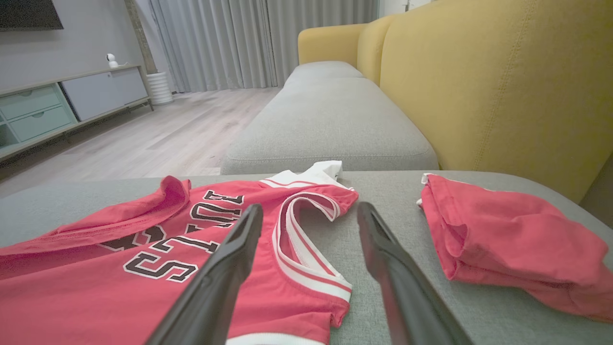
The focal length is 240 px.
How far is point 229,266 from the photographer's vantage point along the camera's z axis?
0.076 metres

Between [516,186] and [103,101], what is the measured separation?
9.427 ft

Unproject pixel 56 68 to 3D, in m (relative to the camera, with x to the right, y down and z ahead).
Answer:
(-2.153, -1.059, 1.896)

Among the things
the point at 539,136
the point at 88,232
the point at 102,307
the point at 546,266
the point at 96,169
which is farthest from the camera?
the point at 96,169

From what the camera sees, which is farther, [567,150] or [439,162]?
[439,162]

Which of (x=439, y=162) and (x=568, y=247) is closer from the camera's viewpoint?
(x=568, y=247)

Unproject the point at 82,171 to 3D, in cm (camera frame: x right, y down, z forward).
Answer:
(-139.3, -12.2, 141.4)

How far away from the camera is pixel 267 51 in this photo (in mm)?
3257

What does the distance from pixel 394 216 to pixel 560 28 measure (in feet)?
1.395

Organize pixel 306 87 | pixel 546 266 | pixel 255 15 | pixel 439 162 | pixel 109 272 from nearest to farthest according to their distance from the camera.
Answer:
pixel 546 266 < pixel 109 272 < pixel 439 162 < pixel 306 87 < pixel 255 15

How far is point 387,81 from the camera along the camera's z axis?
1.220m

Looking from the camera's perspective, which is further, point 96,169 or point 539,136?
point 96,169

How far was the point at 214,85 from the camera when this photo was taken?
11.679 ft

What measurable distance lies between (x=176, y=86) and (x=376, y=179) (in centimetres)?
417.1

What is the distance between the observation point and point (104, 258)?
0.770ft

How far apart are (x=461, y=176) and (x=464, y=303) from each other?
10.86 inches

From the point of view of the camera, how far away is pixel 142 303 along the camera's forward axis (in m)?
0.205

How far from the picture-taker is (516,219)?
0.702 ft

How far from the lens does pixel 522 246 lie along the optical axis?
0.630ft

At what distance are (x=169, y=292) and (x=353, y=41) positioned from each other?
274.9 cm

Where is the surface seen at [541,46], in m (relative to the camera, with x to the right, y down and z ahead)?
(0.390, -0.241, 0.367)

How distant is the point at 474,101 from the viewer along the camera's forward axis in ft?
1.574

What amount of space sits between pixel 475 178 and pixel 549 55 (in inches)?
9.45
